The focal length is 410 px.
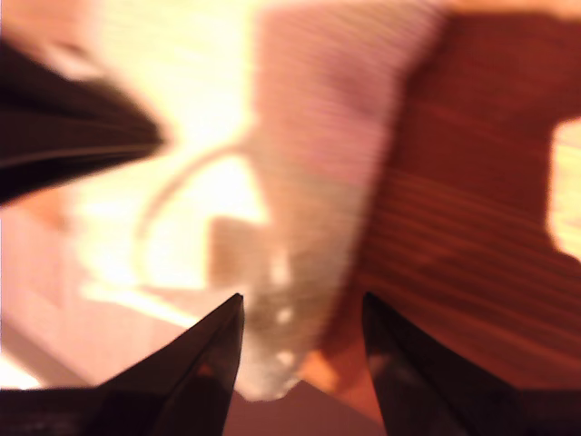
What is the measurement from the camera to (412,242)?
0.124 metres

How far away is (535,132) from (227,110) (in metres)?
0.088

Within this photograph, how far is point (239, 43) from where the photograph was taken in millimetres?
127

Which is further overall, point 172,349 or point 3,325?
point 3,325

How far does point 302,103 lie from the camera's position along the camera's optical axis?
12.2 cm

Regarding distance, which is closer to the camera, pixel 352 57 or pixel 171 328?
pixel 352 57

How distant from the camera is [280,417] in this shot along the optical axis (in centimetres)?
16.5

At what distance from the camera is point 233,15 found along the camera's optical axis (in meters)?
0.126

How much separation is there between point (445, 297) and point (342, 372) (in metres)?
0.048

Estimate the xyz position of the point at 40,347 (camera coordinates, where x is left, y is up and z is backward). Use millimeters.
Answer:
(153, -78, -249)

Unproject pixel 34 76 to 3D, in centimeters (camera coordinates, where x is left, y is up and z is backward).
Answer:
(7.1, 3.9, -11.4)

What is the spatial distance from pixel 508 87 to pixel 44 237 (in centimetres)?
22.4

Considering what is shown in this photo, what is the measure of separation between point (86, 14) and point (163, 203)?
3.13 inches

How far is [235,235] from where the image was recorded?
0.480 ft

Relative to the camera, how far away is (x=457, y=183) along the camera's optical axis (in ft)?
0.374

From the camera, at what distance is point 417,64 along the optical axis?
0.112 m

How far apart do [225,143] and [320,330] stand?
0.073m

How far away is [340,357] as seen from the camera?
0.475 feet

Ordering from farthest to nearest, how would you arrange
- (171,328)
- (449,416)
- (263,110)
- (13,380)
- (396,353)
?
1. (13,380)
2. (171,328)
3. (263,110)
4. (396,353)
5. (449,416)

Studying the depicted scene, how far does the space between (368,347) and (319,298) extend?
0.082ft

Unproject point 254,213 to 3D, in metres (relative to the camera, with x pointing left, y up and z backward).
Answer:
(0.014, 0.002, -0.140)

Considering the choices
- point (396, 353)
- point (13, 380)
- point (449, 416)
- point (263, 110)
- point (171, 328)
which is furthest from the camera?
point (13, 380)

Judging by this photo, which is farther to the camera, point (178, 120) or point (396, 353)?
point (178, 120)
